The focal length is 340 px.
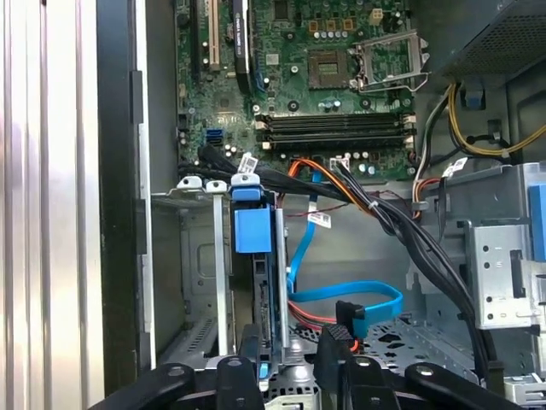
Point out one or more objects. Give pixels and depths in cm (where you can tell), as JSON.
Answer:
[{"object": "motherboard", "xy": [324, 84], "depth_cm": 35.0}, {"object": "disk", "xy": [255, 281], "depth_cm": 20.8}, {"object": "blue data cable", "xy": [345, 288]}]

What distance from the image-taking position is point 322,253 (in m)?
0.362

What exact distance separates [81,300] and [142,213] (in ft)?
0.753

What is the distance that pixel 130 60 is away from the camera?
0.195 metres

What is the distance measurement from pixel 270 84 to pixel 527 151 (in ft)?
0.874

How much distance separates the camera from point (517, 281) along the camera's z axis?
19.9 centimetres

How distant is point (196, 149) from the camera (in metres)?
0.347

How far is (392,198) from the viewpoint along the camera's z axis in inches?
13.83

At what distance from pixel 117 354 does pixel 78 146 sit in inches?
10.50

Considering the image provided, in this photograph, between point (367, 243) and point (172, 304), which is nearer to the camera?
point (172, 304)

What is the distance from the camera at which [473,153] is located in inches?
12.42

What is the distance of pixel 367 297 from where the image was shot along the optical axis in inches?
13.91

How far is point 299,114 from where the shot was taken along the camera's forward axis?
1.150 feet

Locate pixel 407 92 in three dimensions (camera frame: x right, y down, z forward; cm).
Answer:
(14.1, -12.2, 34.9)

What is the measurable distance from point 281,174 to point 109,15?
6.14 inches

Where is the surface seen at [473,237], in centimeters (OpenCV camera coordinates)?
(12.1, 1.7, 20.0)

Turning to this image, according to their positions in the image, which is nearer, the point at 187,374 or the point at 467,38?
the point at 187,374

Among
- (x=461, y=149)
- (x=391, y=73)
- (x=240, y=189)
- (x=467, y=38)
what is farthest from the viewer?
(x=391, y=73)
